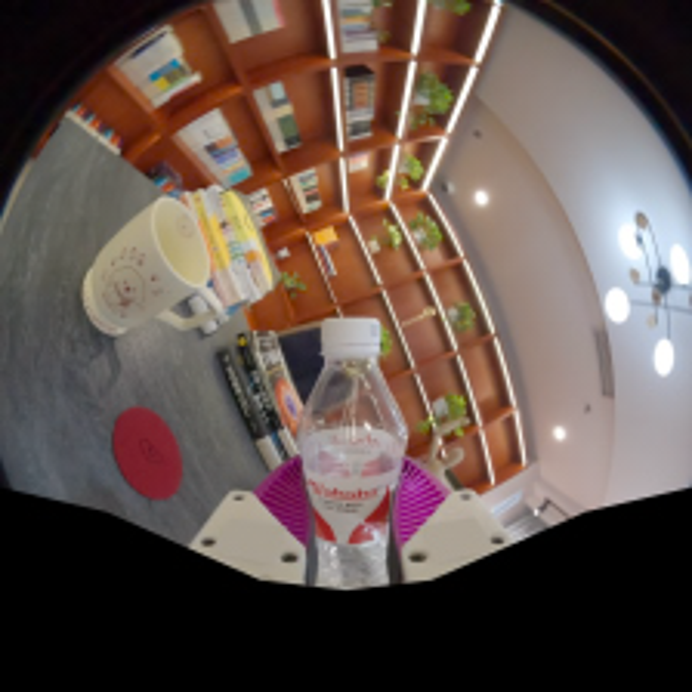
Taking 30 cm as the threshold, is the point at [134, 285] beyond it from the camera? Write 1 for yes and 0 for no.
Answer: 0
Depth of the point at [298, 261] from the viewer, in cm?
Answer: 255 cm.
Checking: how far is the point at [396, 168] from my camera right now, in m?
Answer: 1.82 m.
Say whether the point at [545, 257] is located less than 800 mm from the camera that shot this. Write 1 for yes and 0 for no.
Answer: 0
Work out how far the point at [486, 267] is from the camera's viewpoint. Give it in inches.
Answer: 89 in.
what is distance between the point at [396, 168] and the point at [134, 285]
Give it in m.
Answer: 2.25 m.
